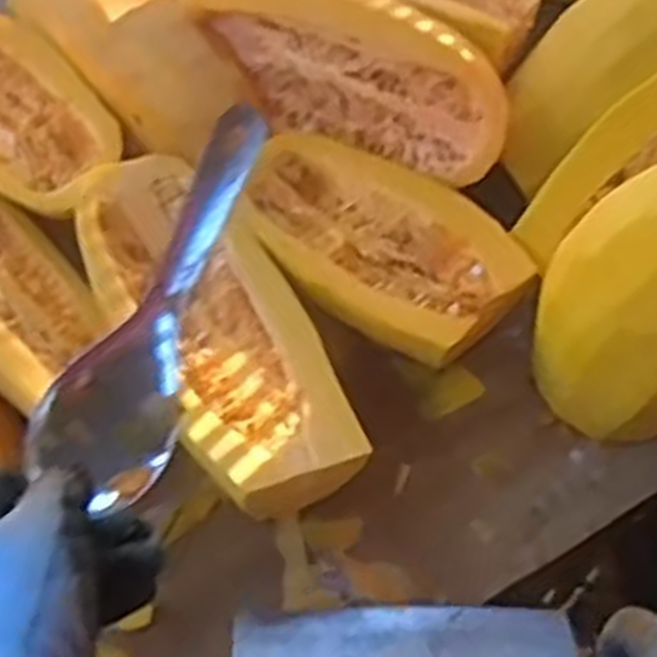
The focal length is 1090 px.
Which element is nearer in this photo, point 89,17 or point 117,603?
point 117,603

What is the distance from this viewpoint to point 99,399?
51.7 centimetres

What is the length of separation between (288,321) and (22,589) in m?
0.278

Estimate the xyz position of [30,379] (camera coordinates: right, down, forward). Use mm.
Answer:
(-169, 29, 607)

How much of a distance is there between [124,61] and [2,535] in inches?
14.99

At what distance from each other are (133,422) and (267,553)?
0.562 feet

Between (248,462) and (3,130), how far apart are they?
0.946ft

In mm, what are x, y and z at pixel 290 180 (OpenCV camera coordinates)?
(-25, -93, 694)

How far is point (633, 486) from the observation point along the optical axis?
675 mm

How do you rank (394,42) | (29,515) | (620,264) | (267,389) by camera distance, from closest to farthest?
(29,515) → (620,264) → (267,389) → (394,42)

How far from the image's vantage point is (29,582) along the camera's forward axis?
40.5cm

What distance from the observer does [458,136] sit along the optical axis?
697 mm

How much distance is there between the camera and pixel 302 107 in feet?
2.388

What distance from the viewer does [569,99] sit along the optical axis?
71.4 centimetres

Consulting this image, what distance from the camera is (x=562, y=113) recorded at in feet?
2.344

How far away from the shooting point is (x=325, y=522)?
657 millimetres

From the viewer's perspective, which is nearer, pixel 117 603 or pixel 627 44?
pixel 117 603

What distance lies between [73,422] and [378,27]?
0.325 metres

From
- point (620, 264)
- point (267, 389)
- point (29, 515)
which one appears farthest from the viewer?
point (267, 389)

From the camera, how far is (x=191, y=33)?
2.352 ft

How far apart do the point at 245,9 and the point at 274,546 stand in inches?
13.55

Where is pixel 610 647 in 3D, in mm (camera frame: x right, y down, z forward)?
(139, 158, 542)

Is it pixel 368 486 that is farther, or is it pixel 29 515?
pixel 368 486
